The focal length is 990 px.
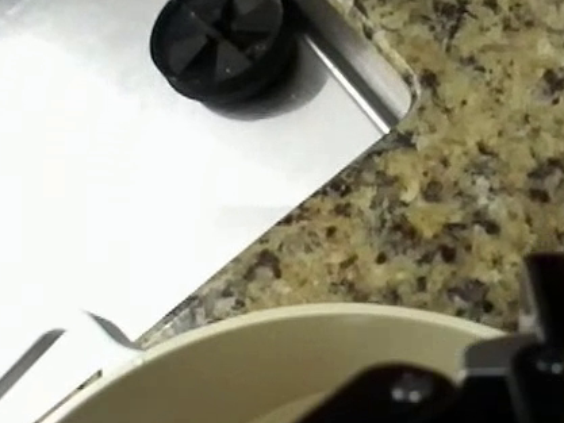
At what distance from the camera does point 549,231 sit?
14.44 inches

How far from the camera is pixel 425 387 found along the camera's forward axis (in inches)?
4.87

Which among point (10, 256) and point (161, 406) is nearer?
point (161, 406)

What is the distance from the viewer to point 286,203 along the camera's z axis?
0.583 m

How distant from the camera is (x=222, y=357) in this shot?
28.9 cm

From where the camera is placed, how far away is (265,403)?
12.63 inches

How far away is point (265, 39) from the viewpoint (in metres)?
0.586

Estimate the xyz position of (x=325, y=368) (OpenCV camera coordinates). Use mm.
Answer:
(13, 46, 294)

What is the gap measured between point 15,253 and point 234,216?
138 mm

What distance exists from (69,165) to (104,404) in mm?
366

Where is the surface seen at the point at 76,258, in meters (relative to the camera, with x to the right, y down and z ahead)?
(-0.119, 0.028, 0.618)

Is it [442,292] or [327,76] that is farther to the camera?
[327,76]

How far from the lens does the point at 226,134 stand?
610 millimetres

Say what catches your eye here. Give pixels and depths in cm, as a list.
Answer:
- round black stopper [223,39]: 59.4 cm
- sink [34,83]: 66.5 cm

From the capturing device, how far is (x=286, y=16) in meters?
0.585

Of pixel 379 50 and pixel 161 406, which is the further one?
pixel 379 50

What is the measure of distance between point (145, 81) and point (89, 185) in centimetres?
7.2

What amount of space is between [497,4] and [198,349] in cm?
20.4
